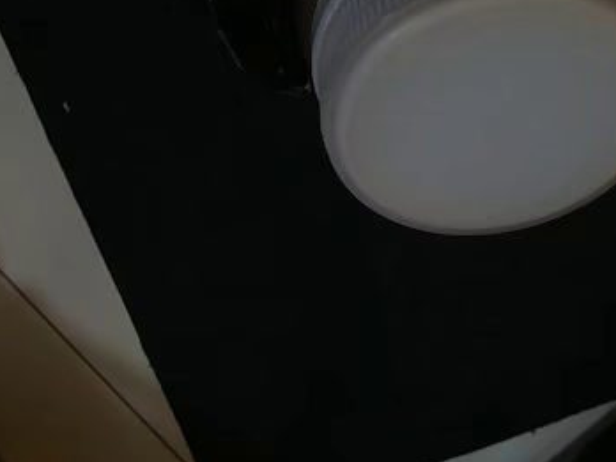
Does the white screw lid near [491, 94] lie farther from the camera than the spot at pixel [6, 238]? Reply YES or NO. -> NO
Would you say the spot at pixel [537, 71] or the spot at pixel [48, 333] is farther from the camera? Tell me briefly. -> It's the spot at pixel [48, 333].
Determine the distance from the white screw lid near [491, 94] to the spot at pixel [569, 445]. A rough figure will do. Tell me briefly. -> Approximately 70 centimetres.
